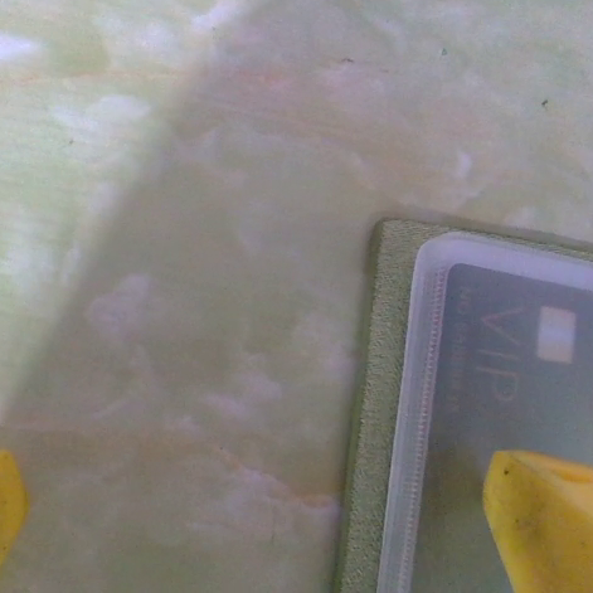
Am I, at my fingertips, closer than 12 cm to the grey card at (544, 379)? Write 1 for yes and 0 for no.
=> 1
